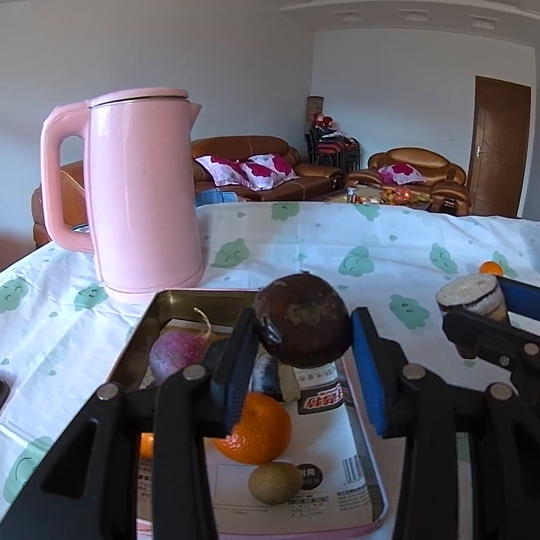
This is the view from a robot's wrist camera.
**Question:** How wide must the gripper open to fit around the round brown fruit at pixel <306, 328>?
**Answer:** 1.4 inches

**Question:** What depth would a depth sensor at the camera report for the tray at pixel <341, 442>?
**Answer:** 6.1 inches

